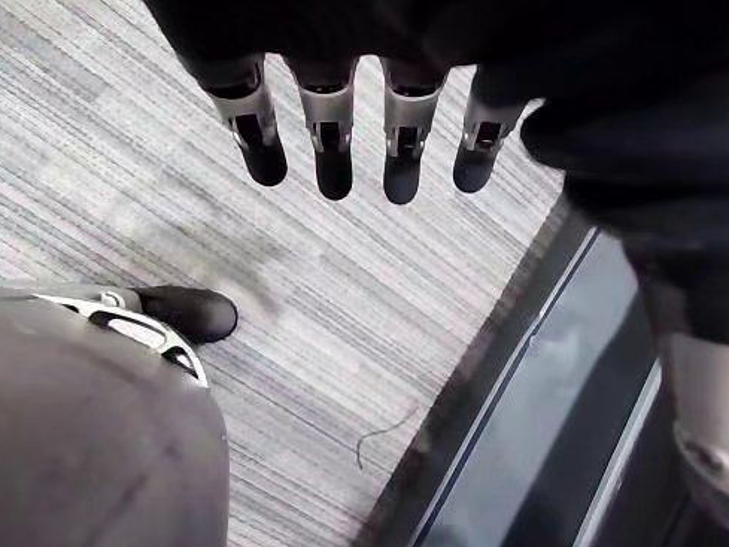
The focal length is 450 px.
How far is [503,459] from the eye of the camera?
1.713ft

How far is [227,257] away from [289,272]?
3.16 inches

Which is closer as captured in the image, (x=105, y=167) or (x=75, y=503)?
(x=75, y=503)

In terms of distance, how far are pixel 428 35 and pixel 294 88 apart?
0.603 meters

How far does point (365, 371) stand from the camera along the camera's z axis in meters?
0.628

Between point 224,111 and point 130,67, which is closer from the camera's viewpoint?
point 224,111

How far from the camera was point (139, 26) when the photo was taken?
22.82 inches

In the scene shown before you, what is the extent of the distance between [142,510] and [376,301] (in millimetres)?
490

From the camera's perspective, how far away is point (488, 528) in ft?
1.670

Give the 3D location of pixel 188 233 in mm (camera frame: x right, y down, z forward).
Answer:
(-217, -49, 579)

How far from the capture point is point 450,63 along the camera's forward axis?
0.239 ft

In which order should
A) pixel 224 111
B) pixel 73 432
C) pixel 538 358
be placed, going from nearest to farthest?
1. pixel 224 111
2. pixel 73 432
3. pixel 538 358

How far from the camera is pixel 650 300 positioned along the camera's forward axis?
0.078 m

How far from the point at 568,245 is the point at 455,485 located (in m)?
0.359

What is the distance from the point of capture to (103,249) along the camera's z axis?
0.555 meters

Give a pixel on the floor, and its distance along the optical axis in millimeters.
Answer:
(121,108), 568 millimeters

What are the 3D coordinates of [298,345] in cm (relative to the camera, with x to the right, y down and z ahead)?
(-8.7, 9.6, 60.6)

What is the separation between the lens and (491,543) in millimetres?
508
